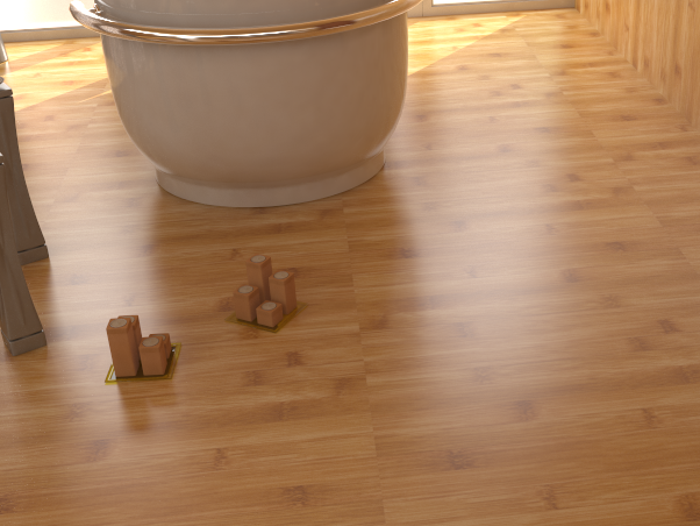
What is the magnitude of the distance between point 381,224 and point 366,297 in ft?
1.29

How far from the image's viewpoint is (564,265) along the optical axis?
99.9 inches

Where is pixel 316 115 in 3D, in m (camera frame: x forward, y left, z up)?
(2.70, 0.09, 0.38)

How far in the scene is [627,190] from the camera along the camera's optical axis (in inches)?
114

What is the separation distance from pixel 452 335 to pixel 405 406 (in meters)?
0.28

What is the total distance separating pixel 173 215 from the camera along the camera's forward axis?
115 inches

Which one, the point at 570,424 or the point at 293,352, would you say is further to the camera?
the point at 293,352

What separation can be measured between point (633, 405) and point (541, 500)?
0.35 m

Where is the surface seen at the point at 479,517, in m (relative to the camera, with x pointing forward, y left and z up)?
(1.77, -0.22, -0.44)

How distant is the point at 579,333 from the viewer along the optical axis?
7.43ft

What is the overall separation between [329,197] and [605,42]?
1.76m

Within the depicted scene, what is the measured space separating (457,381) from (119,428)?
69 cm

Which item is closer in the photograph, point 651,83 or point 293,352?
point 293,352

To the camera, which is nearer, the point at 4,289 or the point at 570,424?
the point at 570,424

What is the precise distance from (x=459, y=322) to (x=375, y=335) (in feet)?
0.65

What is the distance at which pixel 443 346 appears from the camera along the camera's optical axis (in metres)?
2.25

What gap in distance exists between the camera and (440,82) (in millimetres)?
3823

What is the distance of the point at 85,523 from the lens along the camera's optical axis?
183 centimetres

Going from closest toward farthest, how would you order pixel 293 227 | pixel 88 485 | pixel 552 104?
pixel 88 485
pixel 293 227
pixel 552 104

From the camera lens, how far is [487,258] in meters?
2.59

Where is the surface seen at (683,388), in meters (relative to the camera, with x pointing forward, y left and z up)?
(2.06, -0.68, -0.25)

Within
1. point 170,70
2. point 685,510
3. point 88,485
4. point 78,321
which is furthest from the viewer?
point 170,70

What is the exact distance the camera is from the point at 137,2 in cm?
258
